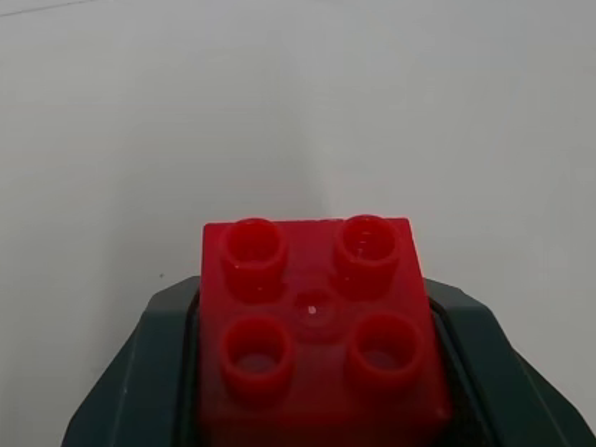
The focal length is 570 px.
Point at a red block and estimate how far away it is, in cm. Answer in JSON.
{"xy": [326, 398], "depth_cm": 6.7}
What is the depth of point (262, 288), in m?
0.07
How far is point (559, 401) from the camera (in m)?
0.06
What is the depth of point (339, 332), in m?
0.07
